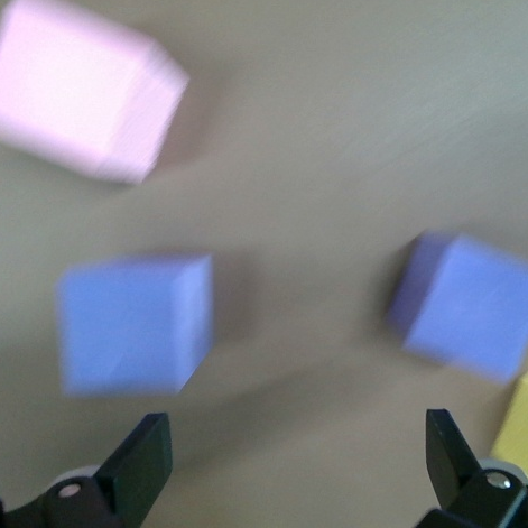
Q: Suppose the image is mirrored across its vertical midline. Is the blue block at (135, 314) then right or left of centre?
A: Right
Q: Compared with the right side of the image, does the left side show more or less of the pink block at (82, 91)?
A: More
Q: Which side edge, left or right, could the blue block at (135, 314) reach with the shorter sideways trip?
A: Left
